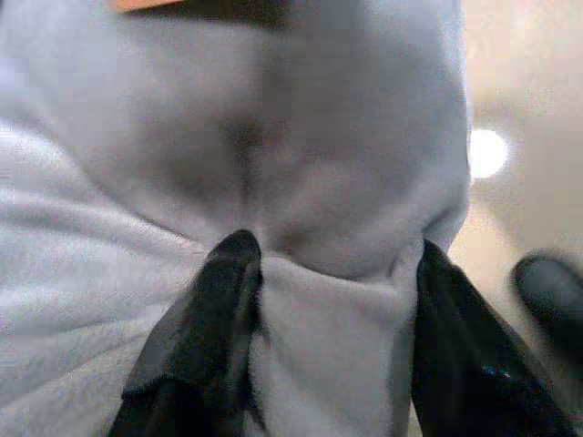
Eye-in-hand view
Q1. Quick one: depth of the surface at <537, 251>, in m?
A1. roughly 0.453 m

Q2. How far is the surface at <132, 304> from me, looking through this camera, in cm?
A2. roughly 8.9 cm

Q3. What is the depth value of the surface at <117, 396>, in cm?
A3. roughly 6.6 cm

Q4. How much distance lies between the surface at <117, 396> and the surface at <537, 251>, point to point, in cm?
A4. roughly 50.8 cm

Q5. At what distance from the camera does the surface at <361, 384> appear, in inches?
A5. roughly 2.8 in

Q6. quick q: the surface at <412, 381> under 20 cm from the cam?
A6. yes

